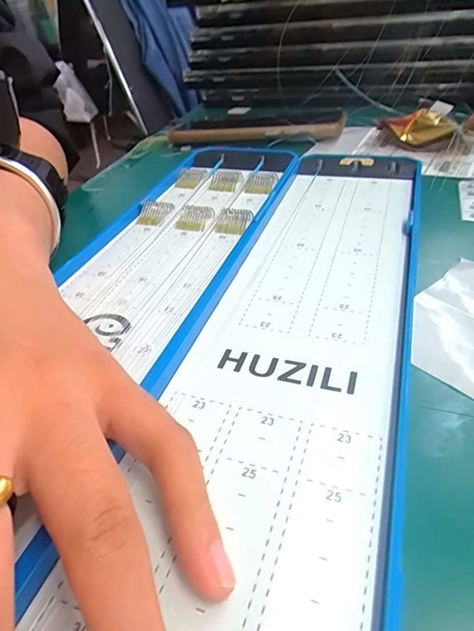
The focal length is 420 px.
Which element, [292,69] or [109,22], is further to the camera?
[109,22]

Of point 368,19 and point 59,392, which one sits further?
point 368,19

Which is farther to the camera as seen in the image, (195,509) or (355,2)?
(355,2)

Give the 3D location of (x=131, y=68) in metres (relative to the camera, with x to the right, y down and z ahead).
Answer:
(-0.188, -0.439, 0.742)

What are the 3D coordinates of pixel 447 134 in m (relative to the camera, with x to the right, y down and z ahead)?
(0.166, -0.143, 0.329)

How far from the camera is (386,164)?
30.1 centimetres

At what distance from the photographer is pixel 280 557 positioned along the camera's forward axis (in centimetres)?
10.7

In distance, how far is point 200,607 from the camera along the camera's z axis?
10.0cm

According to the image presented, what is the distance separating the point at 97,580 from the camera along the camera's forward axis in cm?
8.3

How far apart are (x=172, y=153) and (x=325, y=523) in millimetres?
379

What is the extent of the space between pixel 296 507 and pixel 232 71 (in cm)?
51.3

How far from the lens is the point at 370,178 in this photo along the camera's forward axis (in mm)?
295

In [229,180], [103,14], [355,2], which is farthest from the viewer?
[103,14]

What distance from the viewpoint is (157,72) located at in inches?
31.44

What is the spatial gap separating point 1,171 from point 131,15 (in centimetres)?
71.6

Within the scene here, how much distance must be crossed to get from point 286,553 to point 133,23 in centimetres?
89.6

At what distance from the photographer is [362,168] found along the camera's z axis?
30.3 centimetres

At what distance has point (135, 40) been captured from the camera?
0.758 meters

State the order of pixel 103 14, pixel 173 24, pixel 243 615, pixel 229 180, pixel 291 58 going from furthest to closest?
pixel 173 24 > pixel 103 14 > pixel 291 58 > pixel 229 180 > pixel 243 615

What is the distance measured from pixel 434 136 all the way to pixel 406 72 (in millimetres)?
241

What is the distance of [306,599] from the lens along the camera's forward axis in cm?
9.9

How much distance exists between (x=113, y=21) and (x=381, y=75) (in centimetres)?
50.0

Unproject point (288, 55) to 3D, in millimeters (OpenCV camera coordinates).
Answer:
(61, -310, 498)
